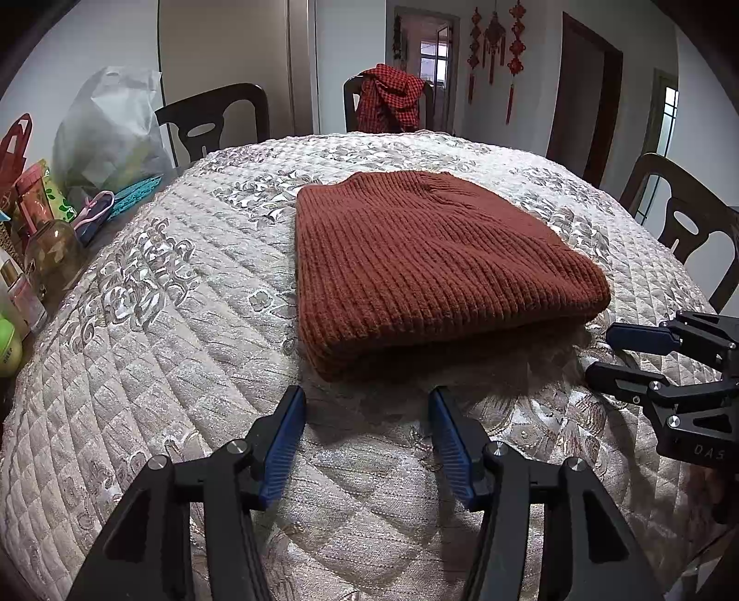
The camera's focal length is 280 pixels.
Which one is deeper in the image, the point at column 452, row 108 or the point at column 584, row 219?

the point at column 452, row 108

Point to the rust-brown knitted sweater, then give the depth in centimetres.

column 425, row 264, 13.0cm

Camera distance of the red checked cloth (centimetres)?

92.4cm

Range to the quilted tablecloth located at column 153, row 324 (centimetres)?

15.9cm

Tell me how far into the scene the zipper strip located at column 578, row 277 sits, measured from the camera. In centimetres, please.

not in this picture

